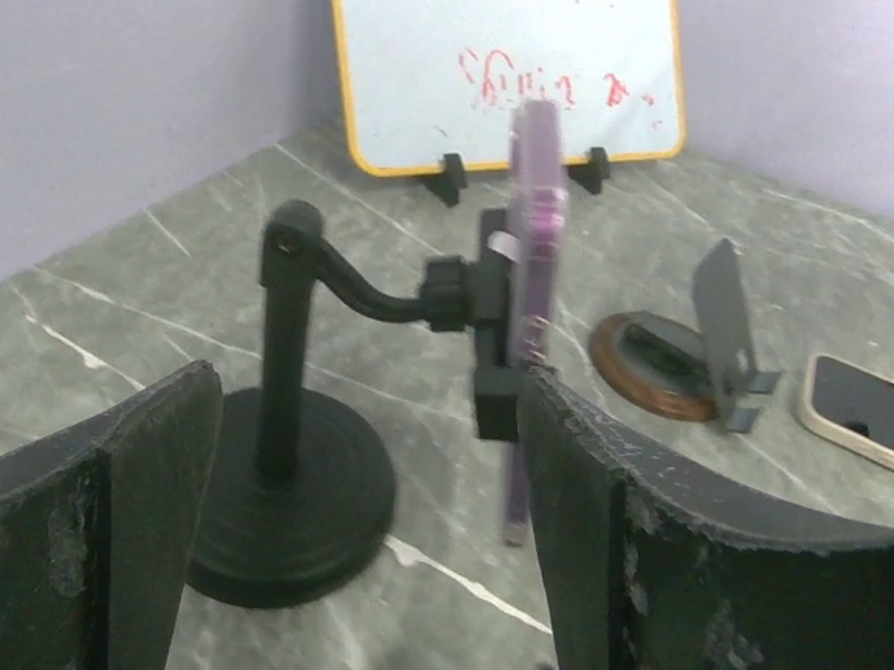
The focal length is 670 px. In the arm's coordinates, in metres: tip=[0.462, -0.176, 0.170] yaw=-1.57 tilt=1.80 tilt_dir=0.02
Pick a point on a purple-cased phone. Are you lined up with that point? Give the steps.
Purple-cased phone: pixel (535, 216)
Spot straight below the gripper: below the picture
Gap right in the picture ~ 0.034 m
Gap up in the picture ~ 0.025 m
Picture right, in the arm's axes = (cos(yaw), sin(yaw)) = (cos(-1.57), sin(-1.57)) = (0.001, -1.000)
Picture up, in the arm's axes = (-sin(yaw), cos(yaw)) = (1.000, 0.001)
Move = gap right * picture right + gap up * picture up = 0.034 * (0.001, -1.000) + 0.025 * (1.000, 0.001) = (0.025, -0.034) m
Target = tip + move = (0.462, -0.176) + (0.025, -0.034) = (0.487, -0.210) m
Distance to move = sqrt(0.025**2 + (-0.034)**2) = 0.042 m
Lined up (within 0.02 m)? 0.042 >= 0.02, so no
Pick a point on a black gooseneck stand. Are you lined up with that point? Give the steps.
Black gooseneck stand: pixel (298, 507)
Spot straight below the gripper: below the picture
Gap right in the picture ~ -0.019 m
Gap up in the picture ~ 0.067 m
Picture right, in the arm's axes = (cos(yaw), sin(yaw)) = (cos(-1.57), sin(-1.57)) = (0.001, -1.000)
Picture up, in the arm's axes = (-sin(yaw), cos(yaw)) = (1.000, 0.001)
Move = gap right * picture right + gap up * picture up = -0.019 * (0.001, -1.000) + 0.067 * (1.000, 0.001) = (0.067, 0.019) m
Target = tip + move = (0.462, -0.176) + (0.067, 0.019) = (0.529, -0.157) m
Distance to move = sqrt(0.067**2 + 0.019**2) = 0.070 m
Lined up (within 0.02 m)? 0.070 >= 0.02, so no
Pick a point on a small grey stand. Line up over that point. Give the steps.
Small grey stand: pixel (718, 355)
Spot straight below the gripper: below the picture
Gap right in the picture ~ 0.204 m
Gap up in the picture ~ 0.173 m
Picture right, in the arm's axes = (cos(yaw), sin(yaw)) = (cos(-1.57), sin(-1.57)) = (0.001, -1.000)
Picture up, in the arm's axes = (-sin(yaw), cos(yaw)) = (1.000, 0.001)
Move = gap right * picture right + gap up * picture up = 0.204 * (0.001, -1.000) + 0.173 * (1.000, 0.001) = (0.173, -0.204) m
Target = tip + move = (0.462, -0.176) + (0.173, -0.204) = (0.635, -0.380) m
Distance to move = sqrt(0.173**2 + (-0.204)**2) = 0.267 m
Already lined up (within 0.02 m)? 0.267 >= 0.02, so no
